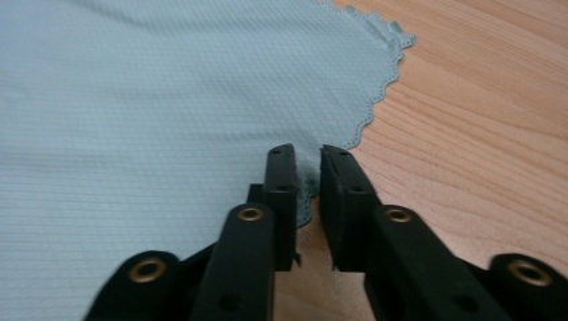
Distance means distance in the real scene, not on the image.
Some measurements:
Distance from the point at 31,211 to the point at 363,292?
About 12.3 cm.

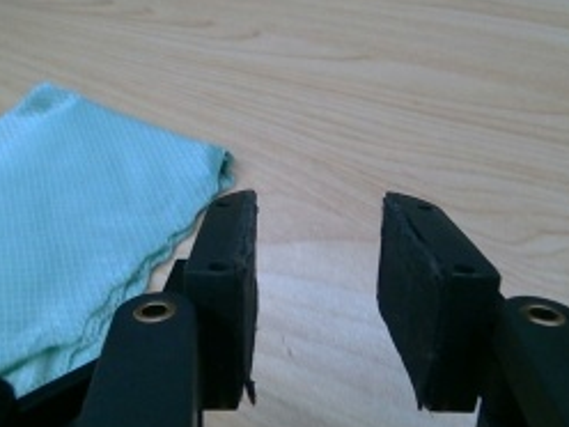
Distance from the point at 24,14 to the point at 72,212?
About 20.2 cm.

